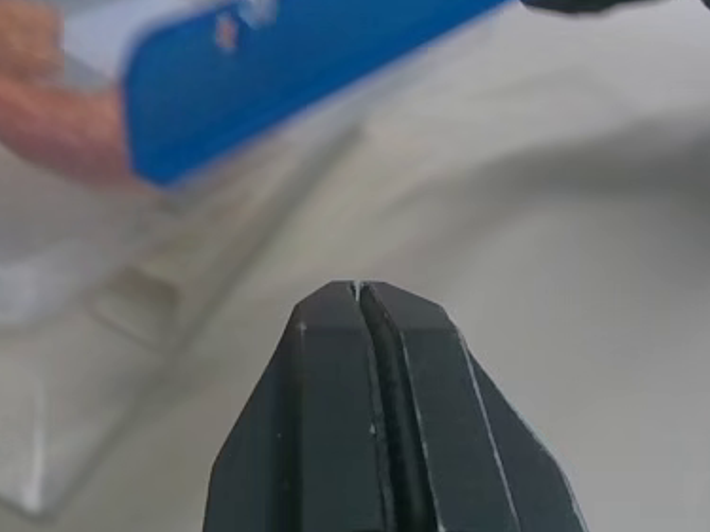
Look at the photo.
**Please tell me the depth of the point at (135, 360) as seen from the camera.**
173mm

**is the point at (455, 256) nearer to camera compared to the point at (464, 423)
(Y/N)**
N

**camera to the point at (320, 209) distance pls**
240mm

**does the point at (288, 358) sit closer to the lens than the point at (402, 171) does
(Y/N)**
Y

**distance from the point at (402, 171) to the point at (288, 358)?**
197mm

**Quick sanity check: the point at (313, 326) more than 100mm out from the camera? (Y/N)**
N

